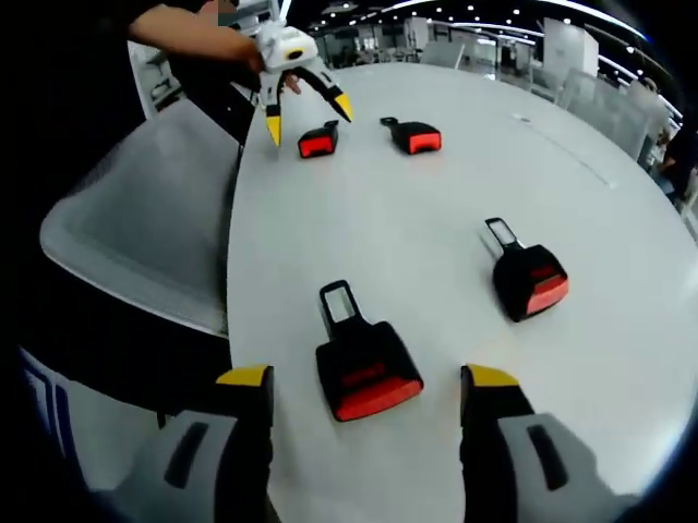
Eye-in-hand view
what depth is the point at x=373, y=252 at -> Close to 7.1 inches.
Out of the point at x=354, y=232 and the point at x=245, y=349, which is closer in? -> Looks like the point at x=245, y=349.
Tell me the distance from the camera to the point at x=482, y=251. -> Somewhere near 6.5 inches.
Judge whether the point at x=485, y=109 lies more than 30 inches away from the camera. -> Nope.
depth of the point at x=253, y=169 -> 12.4 inches or so.
Based on this photo, what's the distance between the point at x=373, y=252 and the point at x=485, y=109? -> Straight line: 19.6 inches.
Need depth of the point at x=383, y=232 from the camera. -> 7.5 inches.
